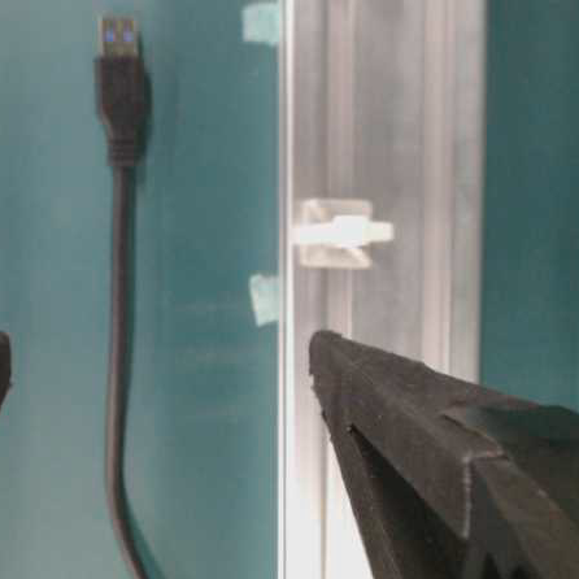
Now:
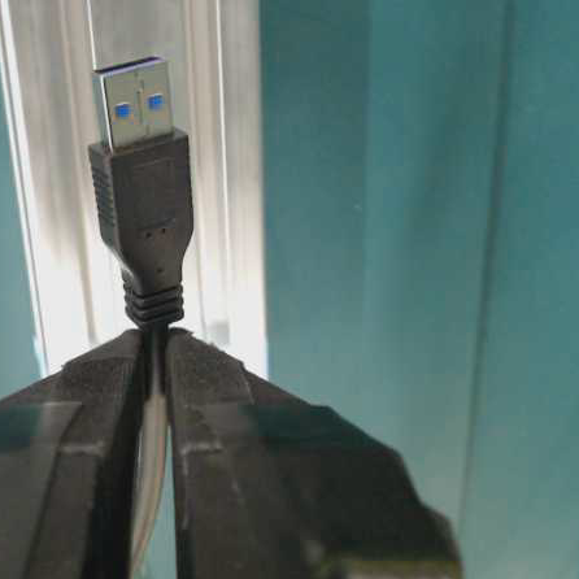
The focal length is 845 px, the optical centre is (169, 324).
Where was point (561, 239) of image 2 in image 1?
out of view
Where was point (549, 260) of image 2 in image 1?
out of view
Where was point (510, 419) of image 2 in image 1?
out of view
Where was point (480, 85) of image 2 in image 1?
out of view
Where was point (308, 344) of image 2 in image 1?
out of view
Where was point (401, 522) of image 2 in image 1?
on the gripper
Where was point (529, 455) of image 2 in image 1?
out of view
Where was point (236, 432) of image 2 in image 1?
on the gripper
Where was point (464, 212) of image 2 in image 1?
out of view
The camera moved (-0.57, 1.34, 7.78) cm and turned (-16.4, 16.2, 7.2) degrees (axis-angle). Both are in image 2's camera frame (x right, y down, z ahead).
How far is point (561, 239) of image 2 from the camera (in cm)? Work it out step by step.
In image 1: out of view, so can't triangulate
Estimated depth ≈ 27.9 cm
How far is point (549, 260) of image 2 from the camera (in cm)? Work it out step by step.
In image 1: out of view, so can't triangulate
Estimated depth ≈ 28.1 cm
